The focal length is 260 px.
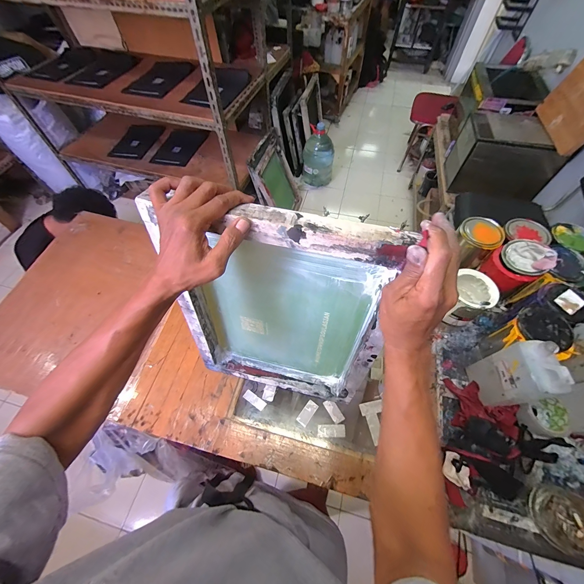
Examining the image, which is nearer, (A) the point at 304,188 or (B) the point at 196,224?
(B) the point at 196,224

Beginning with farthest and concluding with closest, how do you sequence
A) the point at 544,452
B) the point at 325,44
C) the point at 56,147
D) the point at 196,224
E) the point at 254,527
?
the point at 325,44
the point at 56,147
the point at 544,452
the point at 254,527
the point at 196,224

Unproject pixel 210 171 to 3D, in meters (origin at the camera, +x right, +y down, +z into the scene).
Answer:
(-0.485, -0.718, 1.569)

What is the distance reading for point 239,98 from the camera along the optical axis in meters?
1.306

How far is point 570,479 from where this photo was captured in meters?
0.539

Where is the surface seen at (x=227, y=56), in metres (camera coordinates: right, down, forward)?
(-0.373, -1.354, 1.514)

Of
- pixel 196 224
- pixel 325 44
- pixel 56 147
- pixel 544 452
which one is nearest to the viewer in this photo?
pixel 196 224

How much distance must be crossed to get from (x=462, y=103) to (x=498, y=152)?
0.637 m

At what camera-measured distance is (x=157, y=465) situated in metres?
0.865

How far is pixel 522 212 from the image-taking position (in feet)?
3.787

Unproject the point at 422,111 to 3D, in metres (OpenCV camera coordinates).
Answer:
(0.914, -1.270, 1.846)

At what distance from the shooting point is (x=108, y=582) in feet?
0.679

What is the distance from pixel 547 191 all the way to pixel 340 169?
138.3 centimetres

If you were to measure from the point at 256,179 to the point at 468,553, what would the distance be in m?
2.011

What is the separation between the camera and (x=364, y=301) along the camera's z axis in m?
0.412

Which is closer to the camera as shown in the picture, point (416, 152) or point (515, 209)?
point (515, 209)

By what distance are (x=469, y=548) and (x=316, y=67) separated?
2820 mm

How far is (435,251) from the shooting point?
10.21 inches

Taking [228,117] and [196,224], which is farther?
[228,117]

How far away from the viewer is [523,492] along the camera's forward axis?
1.769 feet

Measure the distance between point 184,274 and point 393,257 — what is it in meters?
0.236

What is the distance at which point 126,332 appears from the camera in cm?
29.9

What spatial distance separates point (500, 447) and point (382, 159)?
2.229 m
